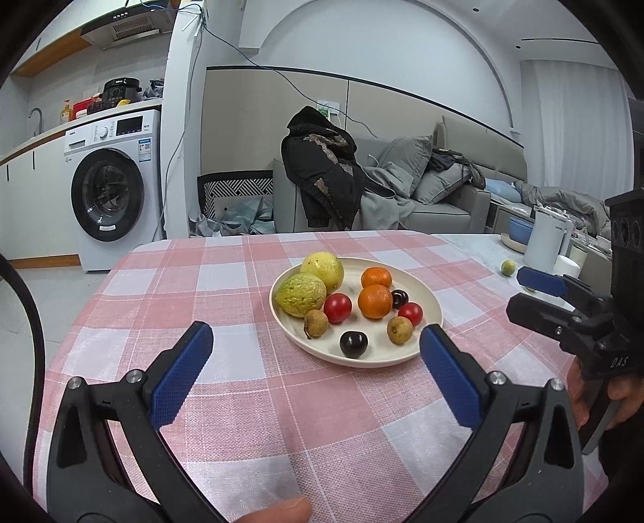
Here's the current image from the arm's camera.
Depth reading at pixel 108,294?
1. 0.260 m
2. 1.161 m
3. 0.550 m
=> 1.
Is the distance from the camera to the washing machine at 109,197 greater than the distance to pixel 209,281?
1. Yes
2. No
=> 1.
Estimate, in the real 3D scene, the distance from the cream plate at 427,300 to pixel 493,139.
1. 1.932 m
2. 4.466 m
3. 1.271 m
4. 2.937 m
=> 4.
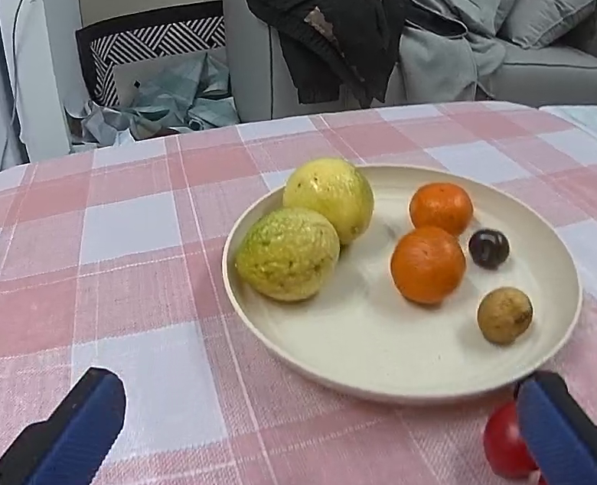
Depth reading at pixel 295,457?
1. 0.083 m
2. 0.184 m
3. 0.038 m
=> 2.
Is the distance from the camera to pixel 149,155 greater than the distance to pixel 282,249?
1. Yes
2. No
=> 1.
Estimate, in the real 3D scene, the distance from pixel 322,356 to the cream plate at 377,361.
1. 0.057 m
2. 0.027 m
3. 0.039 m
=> 2.
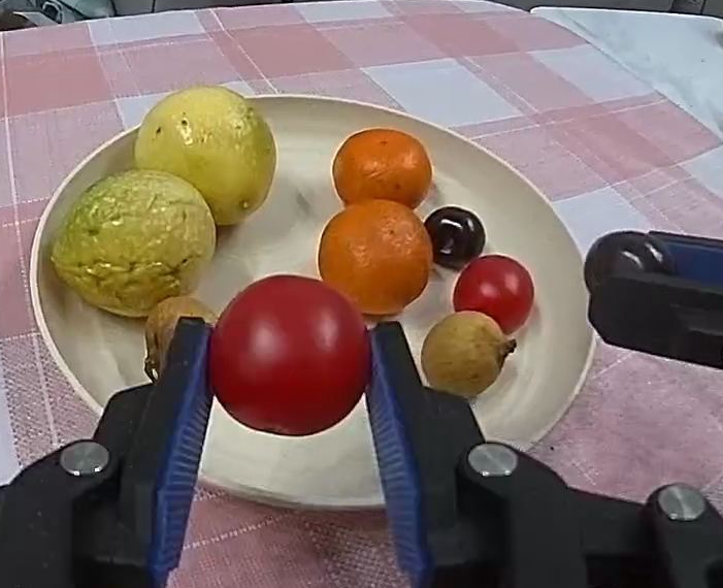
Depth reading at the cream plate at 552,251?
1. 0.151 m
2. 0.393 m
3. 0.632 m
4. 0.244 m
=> 4.
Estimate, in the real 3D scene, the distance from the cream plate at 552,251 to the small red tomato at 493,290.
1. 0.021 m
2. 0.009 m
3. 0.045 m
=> 3.
